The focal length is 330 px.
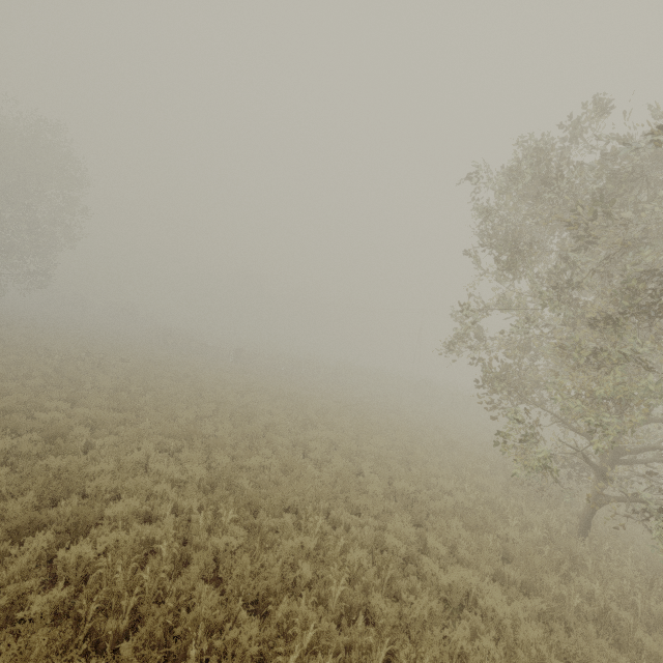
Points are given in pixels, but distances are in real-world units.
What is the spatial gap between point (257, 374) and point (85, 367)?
35.1 ft

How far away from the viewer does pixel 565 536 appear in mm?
8344

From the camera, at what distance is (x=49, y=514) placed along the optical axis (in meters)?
6.20

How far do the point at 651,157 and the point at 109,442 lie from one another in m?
15.6

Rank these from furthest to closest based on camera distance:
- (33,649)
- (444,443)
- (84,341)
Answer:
(84,341), (444,443), (33,649)

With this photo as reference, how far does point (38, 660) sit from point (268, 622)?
104 inches

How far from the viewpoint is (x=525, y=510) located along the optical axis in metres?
10.3

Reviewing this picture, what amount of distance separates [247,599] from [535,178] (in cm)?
1149

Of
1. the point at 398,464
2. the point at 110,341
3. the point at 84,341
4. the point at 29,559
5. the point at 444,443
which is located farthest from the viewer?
the point at 110,341

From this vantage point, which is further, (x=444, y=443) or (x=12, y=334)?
(x=12, y=334)

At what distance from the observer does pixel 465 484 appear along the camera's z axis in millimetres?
11055

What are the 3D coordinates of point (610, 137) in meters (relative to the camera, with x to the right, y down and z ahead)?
(5.60, -3.89, 6.64)

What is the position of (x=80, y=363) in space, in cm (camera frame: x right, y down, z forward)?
(-1324, 166, 1747)

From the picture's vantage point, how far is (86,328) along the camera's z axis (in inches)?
1286

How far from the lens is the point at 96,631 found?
4.03 metres

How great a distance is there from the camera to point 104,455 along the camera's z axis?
8797 mm

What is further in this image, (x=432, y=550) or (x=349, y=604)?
(x=432, y=550)

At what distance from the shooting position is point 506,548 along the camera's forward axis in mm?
7891

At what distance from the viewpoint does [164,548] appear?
5.47 metres

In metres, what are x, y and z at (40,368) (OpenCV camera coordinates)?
(-13.32, 1.69, 15.20)

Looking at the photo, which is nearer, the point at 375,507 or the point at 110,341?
the point at 375,507

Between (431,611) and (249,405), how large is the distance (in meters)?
12.8
